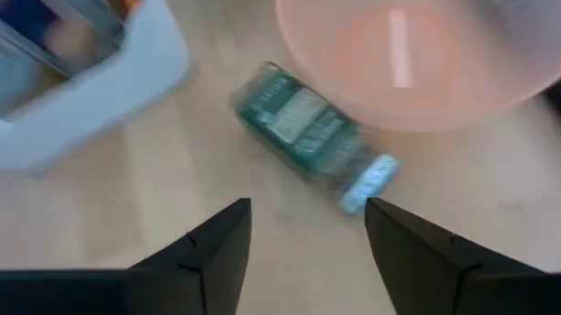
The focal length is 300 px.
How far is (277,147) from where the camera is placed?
187 millimetres

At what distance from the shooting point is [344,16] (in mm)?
242

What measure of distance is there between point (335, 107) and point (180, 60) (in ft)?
0.411

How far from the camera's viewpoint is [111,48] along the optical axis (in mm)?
213

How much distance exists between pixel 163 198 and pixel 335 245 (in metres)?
0.131

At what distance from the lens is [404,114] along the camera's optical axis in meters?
0.154

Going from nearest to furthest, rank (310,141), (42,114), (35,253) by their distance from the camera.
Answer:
(310,141), (42,114), (35,253)

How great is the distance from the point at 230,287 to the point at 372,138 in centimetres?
16.8

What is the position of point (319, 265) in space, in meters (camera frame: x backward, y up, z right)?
(-0.194, -0.071, 0.026)

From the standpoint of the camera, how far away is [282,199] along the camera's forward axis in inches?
8.34

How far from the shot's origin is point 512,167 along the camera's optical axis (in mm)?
199

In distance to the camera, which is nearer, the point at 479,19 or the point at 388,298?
the point at 388,298

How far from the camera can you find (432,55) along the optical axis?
23.0 cm

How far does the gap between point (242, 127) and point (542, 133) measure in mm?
214

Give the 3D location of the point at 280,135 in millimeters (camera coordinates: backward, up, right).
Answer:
(-181, 14, 0)

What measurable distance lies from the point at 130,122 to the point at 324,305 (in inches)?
8.19

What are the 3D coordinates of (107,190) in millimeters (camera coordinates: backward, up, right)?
(-232, -26, -137)

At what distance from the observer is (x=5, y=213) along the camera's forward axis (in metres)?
0.237

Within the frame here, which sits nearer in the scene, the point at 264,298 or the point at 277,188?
the point at 264,298

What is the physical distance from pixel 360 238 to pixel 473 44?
0.167 metres

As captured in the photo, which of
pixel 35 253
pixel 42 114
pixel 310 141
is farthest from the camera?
pixel 35 253

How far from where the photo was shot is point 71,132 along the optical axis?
8.99 inches

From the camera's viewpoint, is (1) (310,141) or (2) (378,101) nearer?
(1) (310,141)
